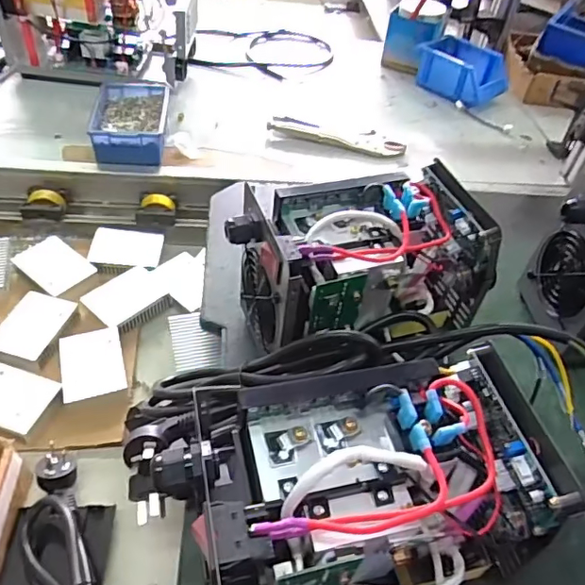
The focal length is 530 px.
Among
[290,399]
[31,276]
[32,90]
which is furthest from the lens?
[32,90]

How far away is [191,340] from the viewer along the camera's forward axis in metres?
0.601

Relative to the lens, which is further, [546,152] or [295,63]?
[295,63]

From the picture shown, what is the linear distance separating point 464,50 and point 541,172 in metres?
0.329

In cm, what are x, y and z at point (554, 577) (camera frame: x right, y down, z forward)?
(19.9, 21.7, 39.9)

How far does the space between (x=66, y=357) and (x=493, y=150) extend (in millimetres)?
727

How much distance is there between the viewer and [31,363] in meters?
0.577

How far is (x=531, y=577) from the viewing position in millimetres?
395

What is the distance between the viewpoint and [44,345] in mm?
579

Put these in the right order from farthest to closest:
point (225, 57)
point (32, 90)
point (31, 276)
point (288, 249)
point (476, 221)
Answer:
point (225, 57) > point (32, 90) > point (31, 276) > point (476, 221) > point (288, 249)

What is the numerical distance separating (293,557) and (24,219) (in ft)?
1.947

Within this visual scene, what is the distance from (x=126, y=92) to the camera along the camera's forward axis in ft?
2.602

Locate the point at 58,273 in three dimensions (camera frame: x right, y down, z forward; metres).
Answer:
(-0.289, -0.024, 0.651)

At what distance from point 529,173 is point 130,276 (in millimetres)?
626

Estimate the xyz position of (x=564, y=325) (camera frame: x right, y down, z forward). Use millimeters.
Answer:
(275, 34, 531)

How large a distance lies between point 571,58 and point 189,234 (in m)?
0.747

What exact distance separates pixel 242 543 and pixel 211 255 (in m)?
0.412

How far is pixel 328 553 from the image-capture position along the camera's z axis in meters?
0.276

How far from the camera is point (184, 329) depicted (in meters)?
0.611

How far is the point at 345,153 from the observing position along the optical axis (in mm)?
823

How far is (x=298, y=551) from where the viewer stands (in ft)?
0.943

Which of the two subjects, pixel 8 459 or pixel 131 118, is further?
pixel 131 118

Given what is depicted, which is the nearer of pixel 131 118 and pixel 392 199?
pixel 392 199
